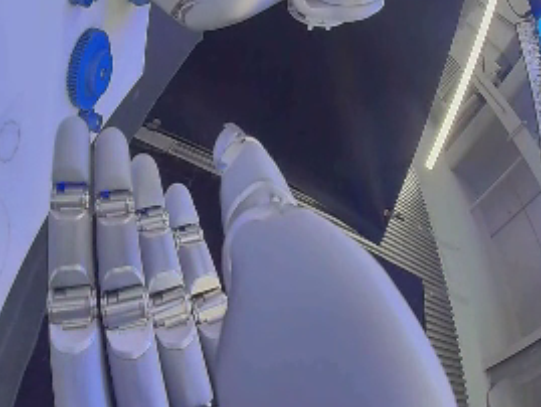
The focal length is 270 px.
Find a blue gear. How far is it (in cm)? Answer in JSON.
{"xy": [91, 65], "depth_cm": 19.4}
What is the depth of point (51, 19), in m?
0.136
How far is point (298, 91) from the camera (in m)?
1.101
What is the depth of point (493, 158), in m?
2.290
